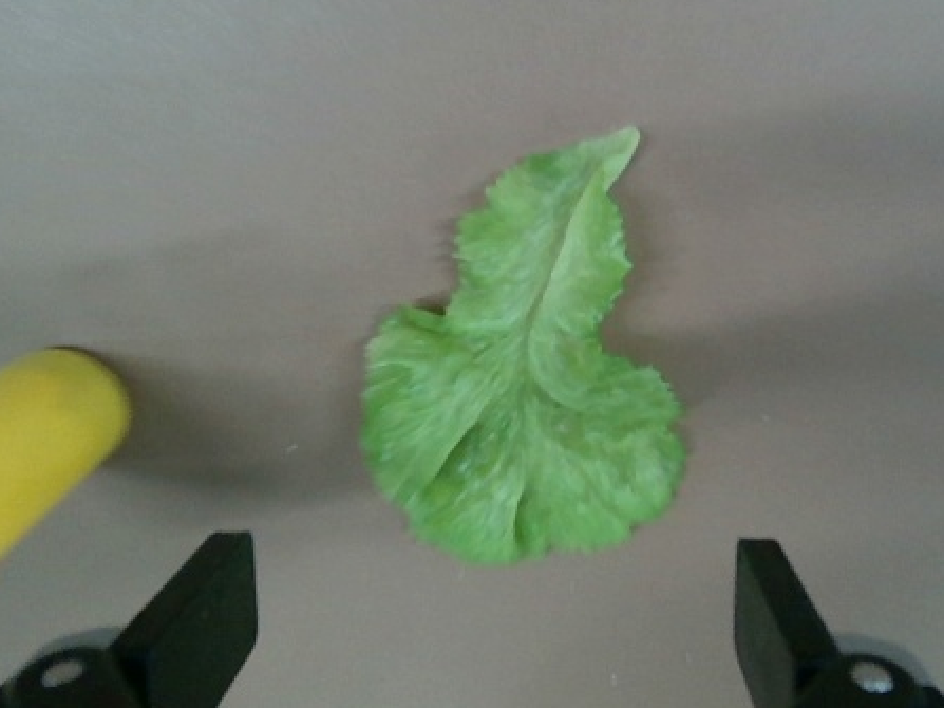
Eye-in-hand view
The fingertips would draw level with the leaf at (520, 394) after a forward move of 12.8 centimeters.
